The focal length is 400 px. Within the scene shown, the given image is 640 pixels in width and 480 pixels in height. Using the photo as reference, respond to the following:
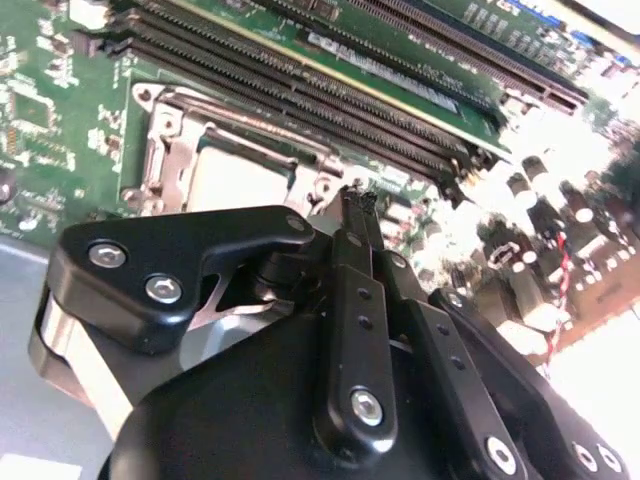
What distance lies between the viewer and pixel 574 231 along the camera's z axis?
0.572ft

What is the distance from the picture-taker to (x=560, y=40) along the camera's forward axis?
0.429 feet

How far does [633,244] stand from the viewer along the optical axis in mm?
165

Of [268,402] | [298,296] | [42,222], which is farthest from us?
[42,222]

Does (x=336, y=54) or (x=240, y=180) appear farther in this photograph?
(x=240, y=180)

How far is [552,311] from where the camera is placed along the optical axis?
0.178 meters

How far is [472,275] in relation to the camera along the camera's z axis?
0.203m

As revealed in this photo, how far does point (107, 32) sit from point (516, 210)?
175mm

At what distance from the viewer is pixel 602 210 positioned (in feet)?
0.546

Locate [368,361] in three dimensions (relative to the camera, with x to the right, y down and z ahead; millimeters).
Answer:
(9, 23, 73)

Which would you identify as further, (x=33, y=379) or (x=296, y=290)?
(x=33, y=379)

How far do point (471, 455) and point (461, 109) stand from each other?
0.360ft

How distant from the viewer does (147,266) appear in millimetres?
75

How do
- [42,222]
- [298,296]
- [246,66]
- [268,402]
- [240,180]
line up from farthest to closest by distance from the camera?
1. [42,222]
2. [240,180]
3. [246,66]
4. [298,296]
5. [268,402]

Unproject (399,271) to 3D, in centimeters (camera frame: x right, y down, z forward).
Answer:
(2.5, 1.0, 12.1)

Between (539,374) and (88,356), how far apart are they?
0.340 ft

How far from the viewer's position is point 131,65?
0.490ft

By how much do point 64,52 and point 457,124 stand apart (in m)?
0.146

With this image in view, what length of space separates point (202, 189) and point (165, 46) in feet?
0.191

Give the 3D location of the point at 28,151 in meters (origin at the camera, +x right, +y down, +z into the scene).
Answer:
(-0.134, -0.040, 0.180)

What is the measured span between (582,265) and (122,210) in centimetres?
21.5

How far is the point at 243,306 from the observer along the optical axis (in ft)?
0.343

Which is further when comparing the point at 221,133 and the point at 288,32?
the point at 221,133
